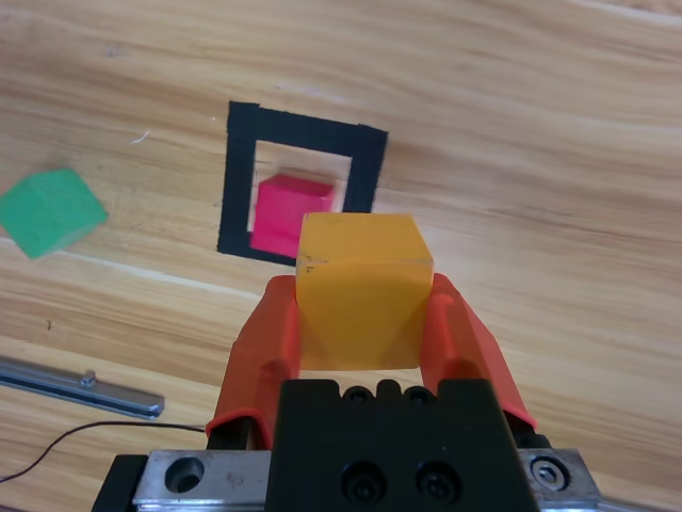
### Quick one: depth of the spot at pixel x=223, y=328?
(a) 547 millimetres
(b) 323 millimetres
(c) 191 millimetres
(b)

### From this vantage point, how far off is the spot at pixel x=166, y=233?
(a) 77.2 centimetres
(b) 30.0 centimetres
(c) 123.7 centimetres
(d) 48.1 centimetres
(b)

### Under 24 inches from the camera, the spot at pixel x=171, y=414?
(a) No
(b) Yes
(b)

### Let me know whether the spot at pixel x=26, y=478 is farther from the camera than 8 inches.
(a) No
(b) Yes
(b)

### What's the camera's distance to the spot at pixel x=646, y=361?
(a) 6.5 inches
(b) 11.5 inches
(b)

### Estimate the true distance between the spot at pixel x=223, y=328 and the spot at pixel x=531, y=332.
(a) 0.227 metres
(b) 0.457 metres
(a)

